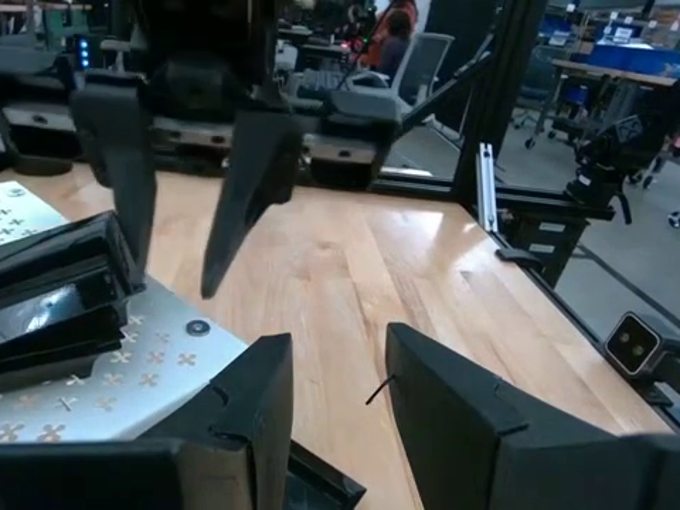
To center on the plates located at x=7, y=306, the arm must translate left.
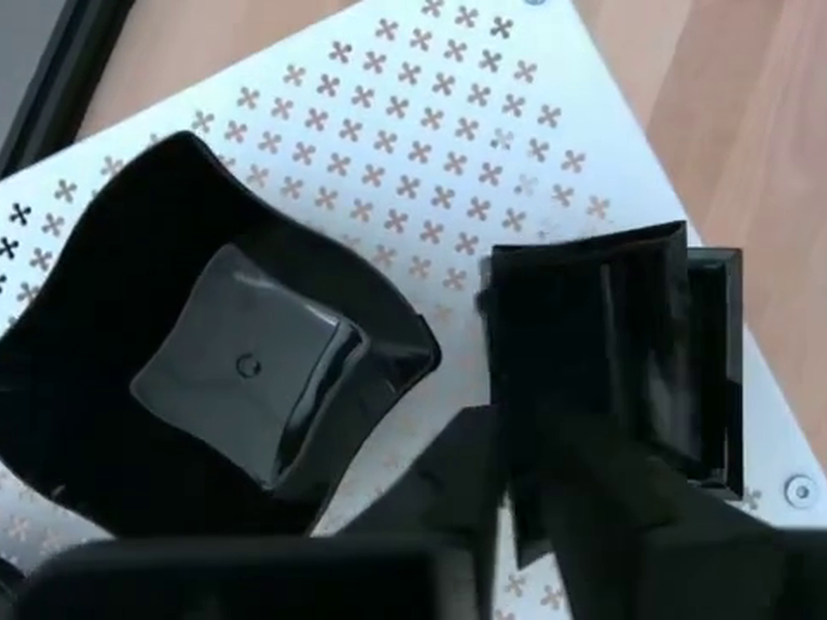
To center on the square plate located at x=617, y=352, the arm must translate right.
